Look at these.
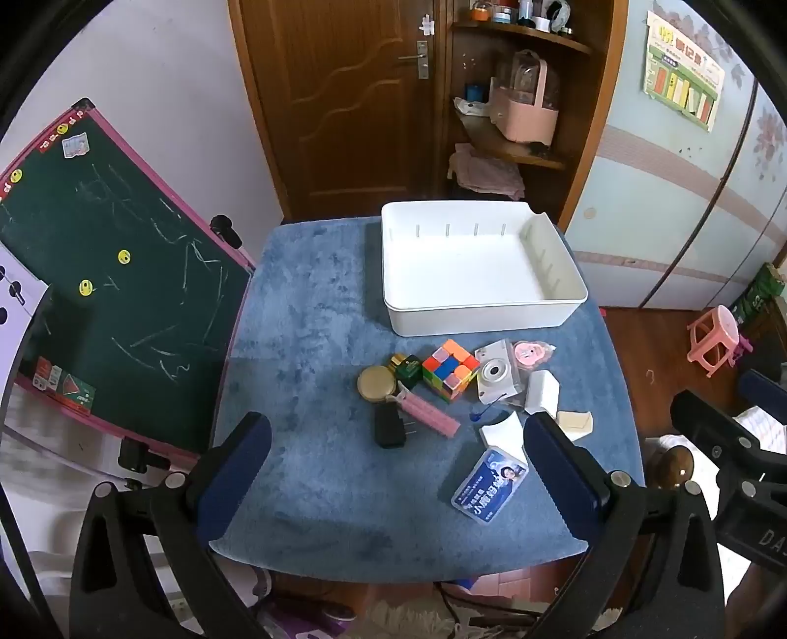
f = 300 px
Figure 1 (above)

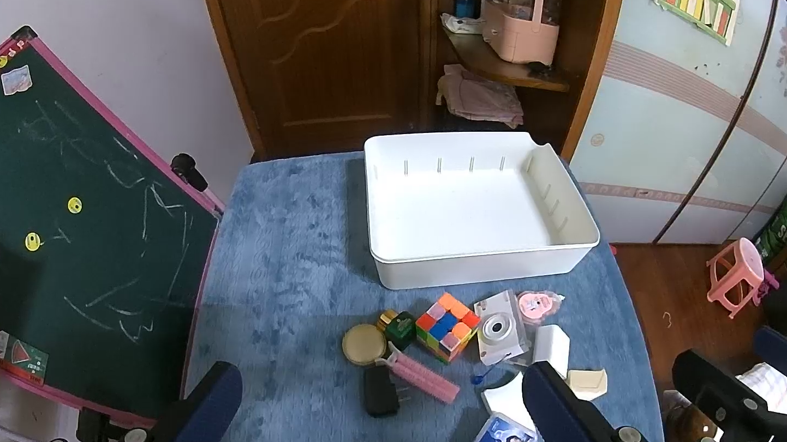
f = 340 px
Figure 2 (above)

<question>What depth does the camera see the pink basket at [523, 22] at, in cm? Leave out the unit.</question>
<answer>66</answer>
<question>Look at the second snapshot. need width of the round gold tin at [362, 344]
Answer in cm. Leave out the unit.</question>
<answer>5</answer>
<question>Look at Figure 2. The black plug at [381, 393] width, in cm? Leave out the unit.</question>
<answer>4</answer>
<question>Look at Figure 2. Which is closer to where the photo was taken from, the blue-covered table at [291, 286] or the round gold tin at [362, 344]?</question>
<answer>round gold tin</answer>
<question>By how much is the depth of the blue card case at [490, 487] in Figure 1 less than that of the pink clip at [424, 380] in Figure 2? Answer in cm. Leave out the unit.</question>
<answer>6</answer>
